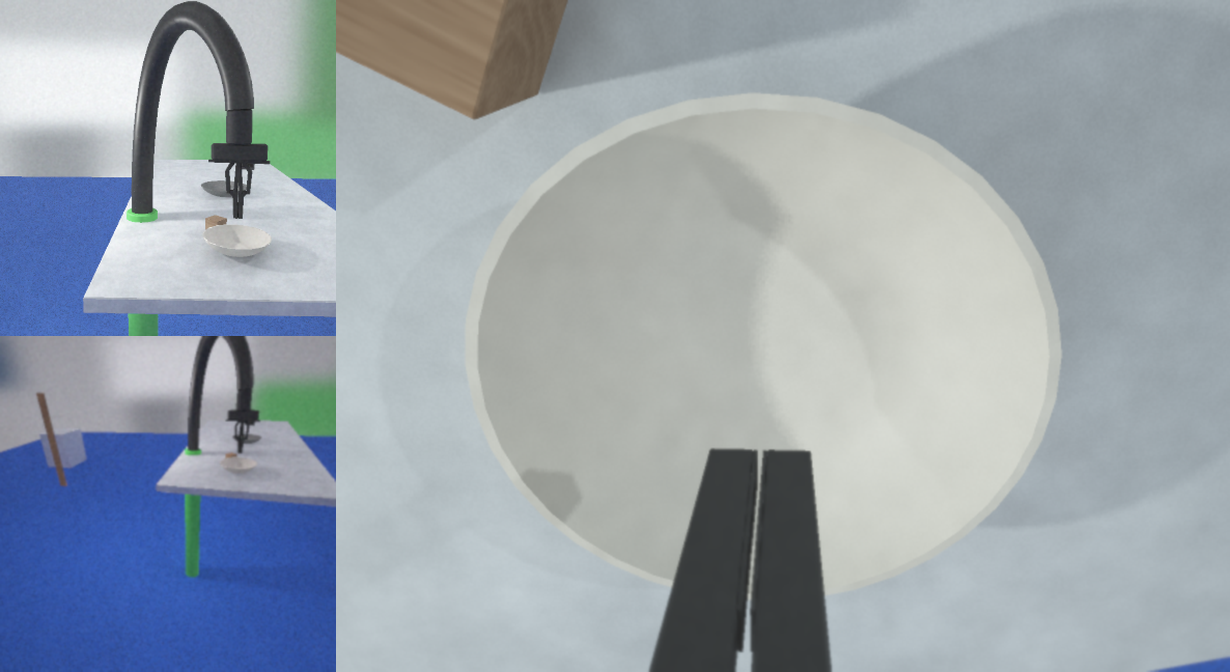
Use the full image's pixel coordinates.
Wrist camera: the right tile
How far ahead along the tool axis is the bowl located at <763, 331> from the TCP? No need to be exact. 7 centimetres.
